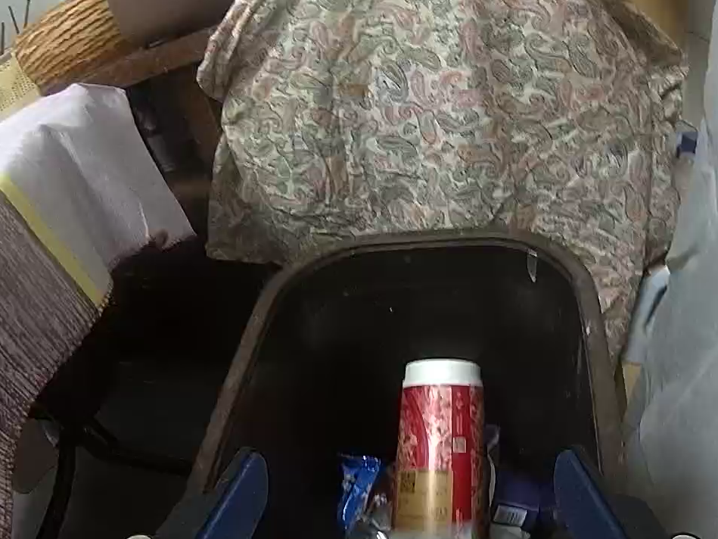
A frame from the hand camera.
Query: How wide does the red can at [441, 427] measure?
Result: 6.4 centimeters
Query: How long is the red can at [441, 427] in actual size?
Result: 12.9 centimeters
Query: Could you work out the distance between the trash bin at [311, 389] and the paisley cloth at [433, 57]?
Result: 34.0 centimeters
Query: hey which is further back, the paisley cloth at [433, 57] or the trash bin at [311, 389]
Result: The paisley cloth
